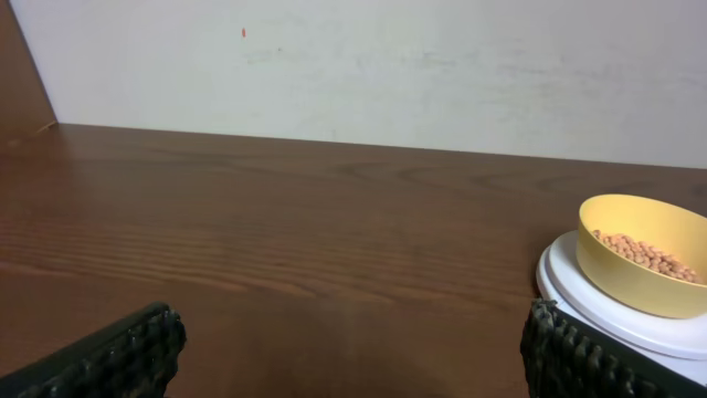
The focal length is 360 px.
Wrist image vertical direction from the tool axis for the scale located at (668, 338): down
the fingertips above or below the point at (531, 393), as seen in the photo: above
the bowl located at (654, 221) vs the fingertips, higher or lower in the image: higher
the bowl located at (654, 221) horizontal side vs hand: right
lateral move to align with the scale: right: 22.4cm
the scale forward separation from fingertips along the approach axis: 11.4cm
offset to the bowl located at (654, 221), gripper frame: right: 27.0cm; down: 8.7cm; forward: 21.0cm
